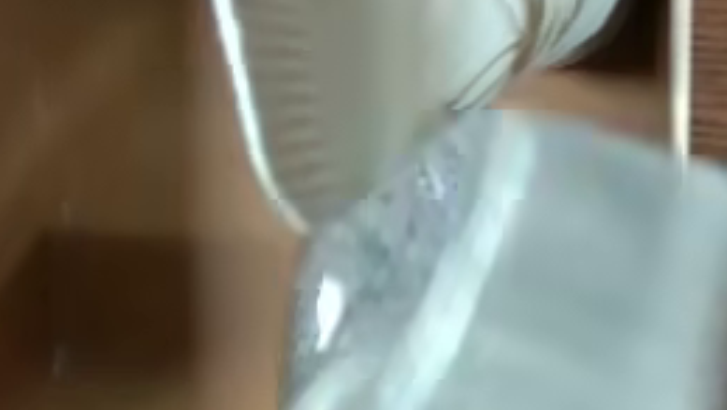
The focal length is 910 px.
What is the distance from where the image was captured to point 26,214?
0.917 ft

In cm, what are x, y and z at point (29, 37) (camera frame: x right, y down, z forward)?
(-9.4, -4.8, 27.5)

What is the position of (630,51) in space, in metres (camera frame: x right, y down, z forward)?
(0.071, -0.041, 0.233)

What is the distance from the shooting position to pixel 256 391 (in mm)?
278

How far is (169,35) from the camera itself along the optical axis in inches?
10.76

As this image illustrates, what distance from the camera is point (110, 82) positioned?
28.0cm

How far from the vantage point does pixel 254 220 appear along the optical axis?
0.894 ft

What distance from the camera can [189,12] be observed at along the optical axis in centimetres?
27.1

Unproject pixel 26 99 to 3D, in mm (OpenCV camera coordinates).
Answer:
(-95, -31, 276)

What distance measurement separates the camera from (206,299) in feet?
0.92

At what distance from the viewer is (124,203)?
283 millimetres

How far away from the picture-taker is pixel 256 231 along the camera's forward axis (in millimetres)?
272
